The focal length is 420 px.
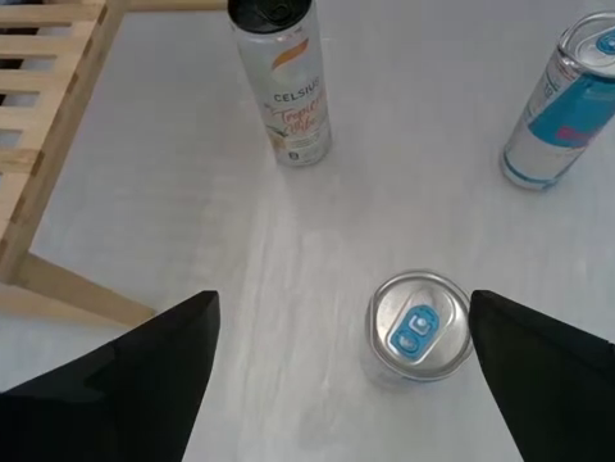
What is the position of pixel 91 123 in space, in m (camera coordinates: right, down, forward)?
(-0.231, -0.114, 0.440)

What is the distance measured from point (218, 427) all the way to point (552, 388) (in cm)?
28.7

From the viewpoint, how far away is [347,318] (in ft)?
1.086

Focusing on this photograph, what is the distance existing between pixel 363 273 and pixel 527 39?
0.977 feet

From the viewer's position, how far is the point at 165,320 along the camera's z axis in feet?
0.282

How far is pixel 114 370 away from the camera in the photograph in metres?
0.064

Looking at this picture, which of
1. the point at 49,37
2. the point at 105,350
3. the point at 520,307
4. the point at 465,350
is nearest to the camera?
the point at 105,350

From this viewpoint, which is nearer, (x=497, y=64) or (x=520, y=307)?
(x=520, y=307)

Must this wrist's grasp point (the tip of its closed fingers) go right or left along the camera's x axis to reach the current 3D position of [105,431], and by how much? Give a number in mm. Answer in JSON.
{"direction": "left", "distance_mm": 38}

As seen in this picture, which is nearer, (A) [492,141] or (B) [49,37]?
(B) [49,37]

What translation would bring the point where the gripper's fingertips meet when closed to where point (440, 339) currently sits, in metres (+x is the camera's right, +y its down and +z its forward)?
(0.052, 0.030, 0.081)

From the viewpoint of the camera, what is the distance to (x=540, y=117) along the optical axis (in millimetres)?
287

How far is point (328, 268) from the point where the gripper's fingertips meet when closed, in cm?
23.9

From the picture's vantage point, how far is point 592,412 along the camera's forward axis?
2.57 inches

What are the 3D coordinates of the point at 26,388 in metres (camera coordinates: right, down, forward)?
(-0.041, 0.023, 0.059)

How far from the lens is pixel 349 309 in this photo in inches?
13.13

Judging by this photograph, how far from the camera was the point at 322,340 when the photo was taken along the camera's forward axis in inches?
12.85

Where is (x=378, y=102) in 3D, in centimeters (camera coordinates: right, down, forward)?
(7.0, -12.6, 40.9)

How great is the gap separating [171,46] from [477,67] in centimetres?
33.3

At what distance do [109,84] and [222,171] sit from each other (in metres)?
0.186

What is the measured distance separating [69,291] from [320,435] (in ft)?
0.648

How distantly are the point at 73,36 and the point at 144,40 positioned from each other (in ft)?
0.854

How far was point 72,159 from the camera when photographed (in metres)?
0.424

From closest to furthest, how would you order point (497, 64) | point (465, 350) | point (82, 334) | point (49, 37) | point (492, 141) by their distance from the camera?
point (465, 350), point (49, 37), point (82, 334), point (492, 141), point (497, 64)

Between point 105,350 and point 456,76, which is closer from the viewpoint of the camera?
point 105,350

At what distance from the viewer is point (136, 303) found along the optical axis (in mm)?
322

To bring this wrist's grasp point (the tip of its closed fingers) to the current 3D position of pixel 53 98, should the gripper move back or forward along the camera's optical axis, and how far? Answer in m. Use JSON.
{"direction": "forward", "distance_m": 0.119}
